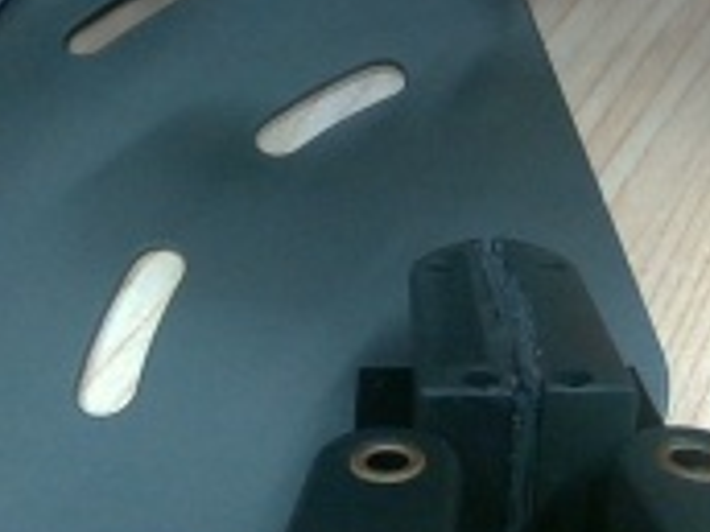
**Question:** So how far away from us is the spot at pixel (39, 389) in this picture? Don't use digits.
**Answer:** Five inches

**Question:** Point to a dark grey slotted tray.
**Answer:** (315, 274)

